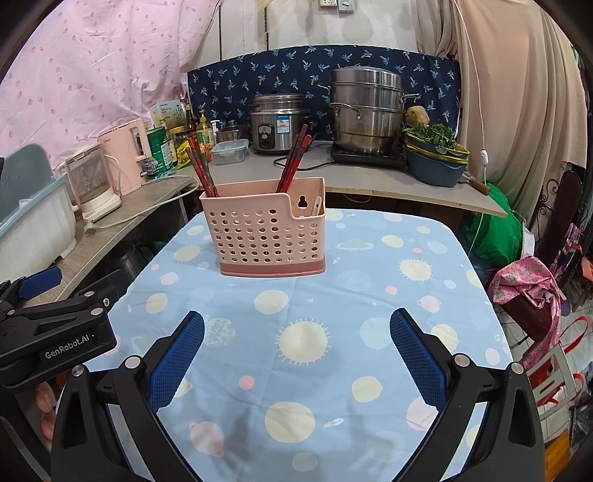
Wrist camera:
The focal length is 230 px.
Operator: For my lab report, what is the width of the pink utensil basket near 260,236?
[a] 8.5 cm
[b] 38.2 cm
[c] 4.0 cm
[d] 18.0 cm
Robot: [d] 18.0 cm
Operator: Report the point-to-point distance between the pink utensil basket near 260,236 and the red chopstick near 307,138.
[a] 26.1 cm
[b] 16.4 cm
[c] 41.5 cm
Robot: [b] 16.4 cm
